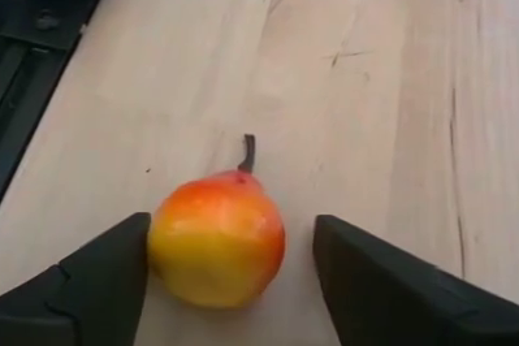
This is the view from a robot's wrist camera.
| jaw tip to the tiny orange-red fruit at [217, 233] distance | 25 mm |
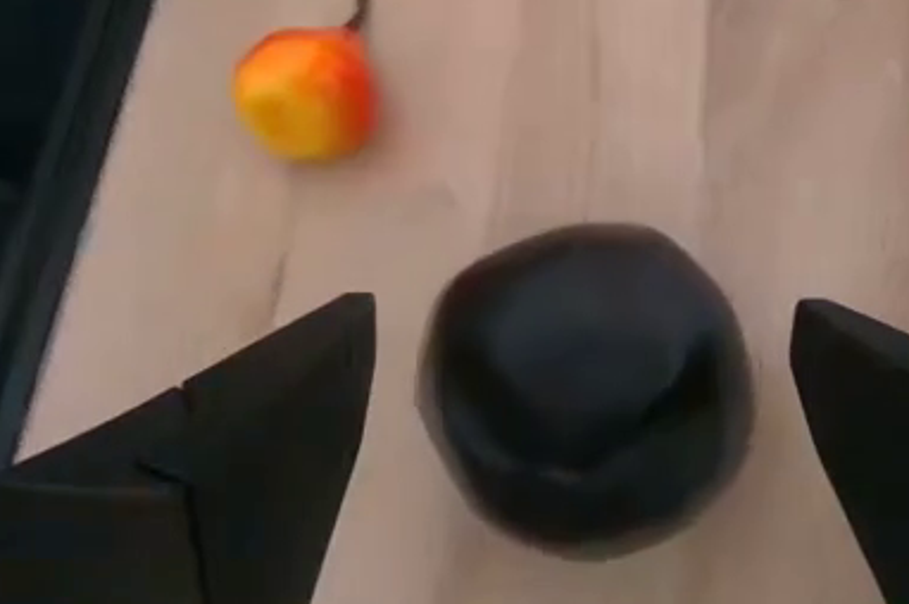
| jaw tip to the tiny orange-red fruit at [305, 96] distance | 92 mm |
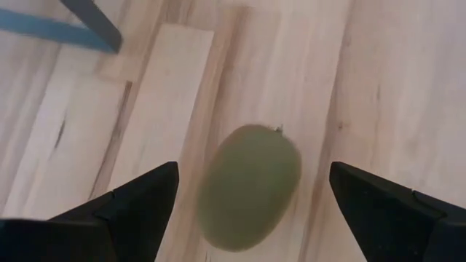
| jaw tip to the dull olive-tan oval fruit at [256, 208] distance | 30 mm |
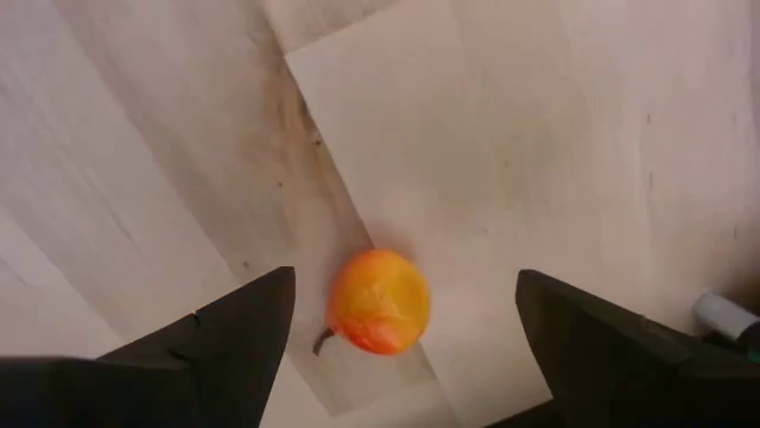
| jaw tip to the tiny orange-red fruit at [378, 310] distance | 15 mm |
